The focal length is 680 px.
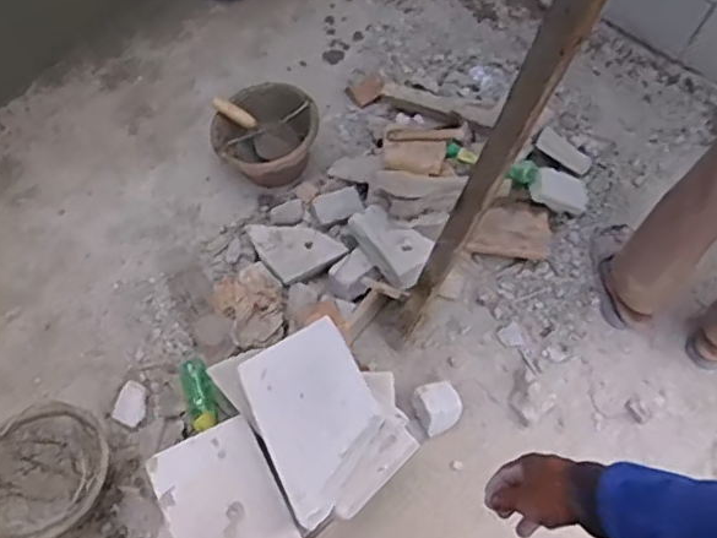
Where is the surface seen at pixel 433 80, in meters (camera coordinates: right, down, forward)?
(0.210, -0.540, 1.966)

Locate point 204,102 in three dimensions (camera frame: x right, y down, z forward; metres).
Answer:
(-0.480, -0.516, 2.070)

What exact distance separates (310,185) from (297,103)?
21.4 cm

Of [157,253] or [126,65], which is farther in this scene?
[126,65]

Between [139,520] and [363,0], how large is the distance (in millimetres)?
1754

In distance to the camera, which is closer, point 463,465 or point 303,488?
point 303,488

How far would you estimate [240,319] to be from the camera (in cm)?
150.0

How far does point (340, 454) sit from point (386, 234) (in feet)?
1.80

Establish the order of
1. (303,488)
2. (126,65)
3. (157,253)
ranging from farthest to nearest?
(126,65) > (157,253) > (303,488)

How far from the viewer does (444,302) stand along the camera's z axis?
1.67m

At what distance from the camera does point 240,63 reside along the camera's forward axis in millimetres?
2047

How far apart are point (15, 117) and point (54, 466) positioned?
1.14 metres

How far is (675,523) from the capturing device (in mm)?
508

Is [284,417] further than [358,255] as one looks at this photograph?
No

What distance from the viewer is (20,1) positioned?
1.77 meters

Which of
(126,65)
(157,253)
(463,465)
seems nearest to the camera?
(463,465)

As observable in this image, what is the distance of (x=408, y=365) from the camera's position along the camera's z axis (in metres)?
1.60

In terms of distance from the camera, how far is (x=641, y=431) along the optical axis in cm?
160.7

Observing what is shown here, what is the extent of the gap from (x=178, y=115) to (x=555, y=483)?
1.61 m

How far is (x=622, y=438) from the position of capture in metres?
1.60

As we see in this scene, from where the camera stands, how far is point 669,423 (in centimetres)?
162.1

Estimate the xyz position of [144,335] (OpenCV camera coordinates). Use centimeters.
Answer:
(-49.9, 15.4, 155.4)

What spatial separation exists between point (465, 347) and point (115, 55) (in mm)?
1358
